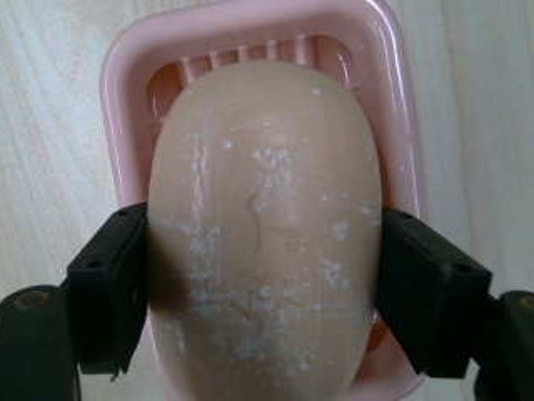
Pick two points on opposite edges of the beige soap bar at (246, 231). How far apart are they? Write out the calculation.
Real size ≈ 5.0 cm
Endpoints: (149, 231), (379, 231)
Apparent size = 379 - 149 = 230 px
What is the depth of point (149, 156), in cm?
10.3
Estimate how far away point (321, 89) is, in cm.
7.4
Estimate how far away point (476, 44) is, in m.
0.120
